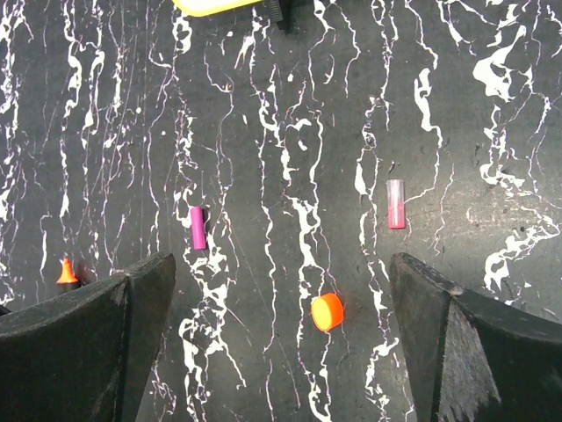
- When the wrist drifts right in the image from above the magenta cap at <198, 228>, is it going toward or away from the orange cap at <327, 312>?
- Toward.
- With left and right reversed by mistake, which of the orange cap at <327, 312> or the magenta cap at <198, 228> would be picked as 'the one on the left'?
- The orange cap.
